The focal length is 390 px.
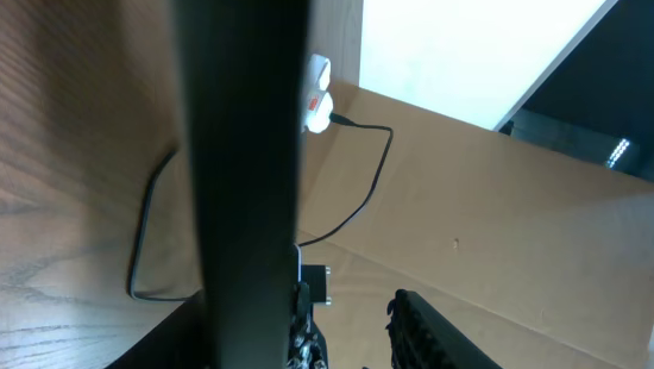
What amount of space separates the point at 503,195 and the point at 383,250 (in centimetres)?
30.4

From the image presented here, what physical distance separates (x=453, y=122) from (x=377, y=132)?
0.19 m

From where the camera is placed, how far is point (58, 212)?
0.761ft

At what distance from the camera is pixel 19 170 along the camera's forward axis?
0.639 feet

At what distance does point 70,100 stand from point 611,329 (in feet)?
3.31

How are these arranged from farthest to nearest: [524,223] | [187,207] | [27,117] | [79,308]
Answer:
1. [524,223]
2. [187,207]
3. [79,308]
4. [27,117]

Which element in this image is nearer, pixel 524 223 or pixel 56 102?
pixel 56 102

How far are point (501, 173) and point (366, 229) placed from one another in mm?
341

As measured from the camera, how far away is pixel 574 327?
0.82m

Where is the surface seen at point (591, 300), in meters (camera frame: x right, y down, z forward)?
(0.554, 0.243, 0.834)

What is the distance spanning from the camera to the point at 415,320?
77mm

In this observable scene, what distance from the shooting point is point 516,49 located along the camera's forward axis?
0.70 meters

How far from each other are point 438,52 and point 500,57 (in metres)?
0.12

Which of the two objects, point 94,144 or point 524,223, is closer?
point 94,144

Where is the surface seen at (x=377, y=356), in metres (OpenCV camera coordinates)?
(0.108, 0.370, 0.844)

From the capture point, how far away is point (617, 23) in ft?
2.02

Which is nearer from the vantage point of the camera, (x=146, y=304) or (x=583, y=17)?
(x=146, y=304)

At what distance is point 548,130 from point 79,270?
1.02 m

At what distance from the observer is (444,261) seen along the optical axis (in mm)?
880

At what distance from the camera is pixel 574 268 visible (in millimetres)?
852

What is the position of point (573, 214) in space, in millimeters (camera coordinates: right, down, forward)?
(549, 67, 881)

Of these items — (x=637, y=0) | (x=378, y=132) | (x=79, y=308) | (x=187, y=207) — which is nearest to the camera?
(x=79, y=308)

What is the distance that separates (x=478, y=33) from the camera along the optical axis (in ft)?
2.29
